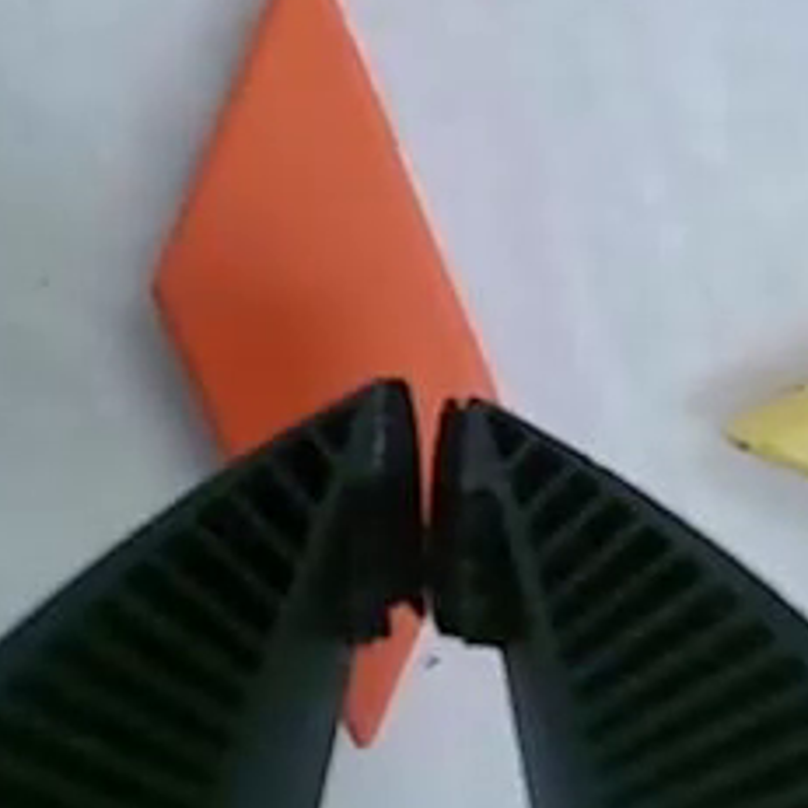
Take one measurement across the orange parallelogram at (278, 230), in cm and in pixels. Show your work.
Actual size ≈ 2.6 cm
Edges: (154, 280), (407, 179)
Size in the image = sqrt((407 - 154)^2 + (280 - 179)^2) = 272 px
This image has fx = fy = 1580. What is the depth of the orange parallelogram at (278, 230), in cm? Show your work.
Distance from the camera = focal length * actual size / size in the image = 1580 * 2.6 / 272 = 15.1 cm
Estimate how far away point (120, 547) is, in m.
0.109
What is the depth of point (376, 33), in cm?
15.5
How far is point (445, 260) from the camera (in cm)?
15.7
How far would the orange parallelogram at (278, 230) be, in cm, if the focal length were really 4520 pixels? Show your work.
Distance from the camera = focal length * actual size / size in the image = 4520 * 2.6 / 272 = 43.2 cm
